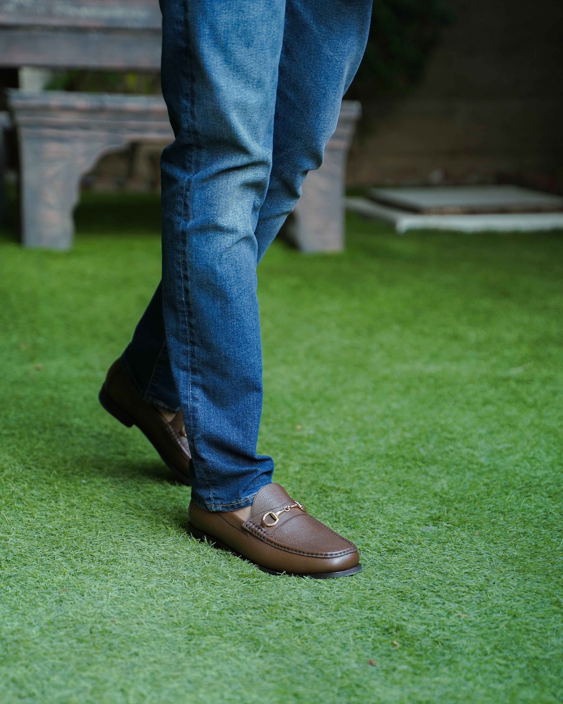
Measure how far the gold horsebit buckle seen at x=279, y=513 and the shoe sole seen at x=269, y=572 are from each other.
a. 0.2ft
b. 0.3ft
b. 0.3ft
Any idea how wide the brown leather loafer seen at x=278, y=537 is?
0.4ft
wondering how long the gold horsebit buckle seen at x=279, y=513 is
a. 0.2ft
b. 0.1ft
a. 0.2ft
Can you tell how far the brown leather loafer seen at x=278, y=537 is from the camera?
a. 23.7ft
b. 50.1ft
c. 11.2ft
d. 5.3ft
d. 5.3ft
